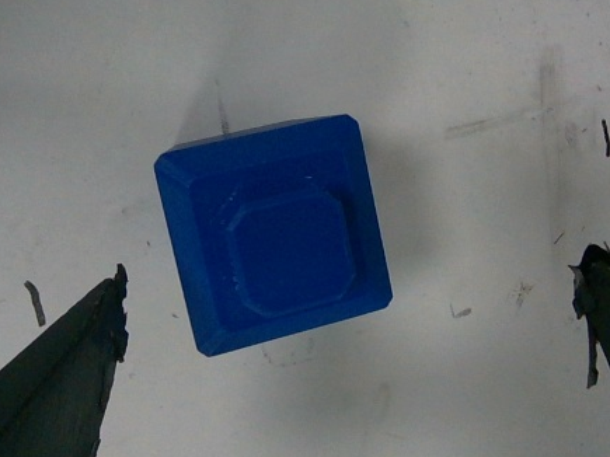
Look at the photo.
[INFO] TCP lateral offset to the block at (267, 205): Left: 1 centimetre.
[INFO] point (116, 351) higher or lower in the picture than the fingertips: Lower.
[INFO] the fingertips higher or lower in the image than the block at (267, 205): Lower.
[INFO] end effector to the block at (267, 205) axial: 1 centimetre.
